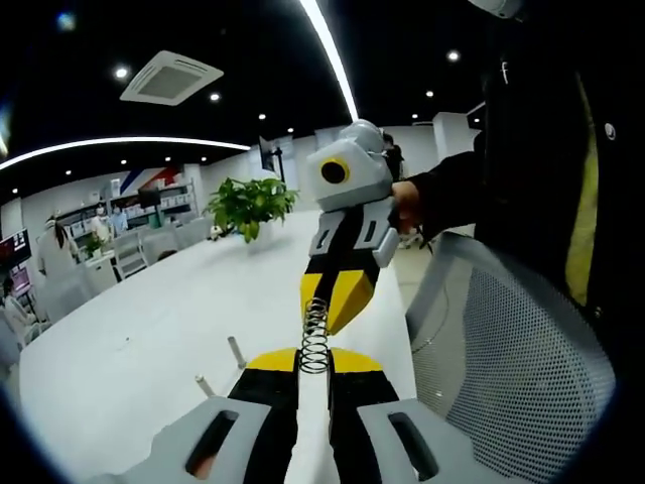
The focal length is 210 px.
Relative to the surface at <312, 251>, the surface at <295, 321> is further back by 19.5 cm.
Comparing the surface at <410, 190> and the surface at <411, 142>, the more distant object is the surface at <411, 142>.
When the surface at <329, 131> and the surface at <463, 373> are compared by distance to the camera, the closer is the surface at <463, 373>.
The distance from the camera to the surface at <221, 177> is 604.1 cm.
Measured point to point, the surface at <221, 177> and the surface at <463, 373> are 714.9 cm apart.
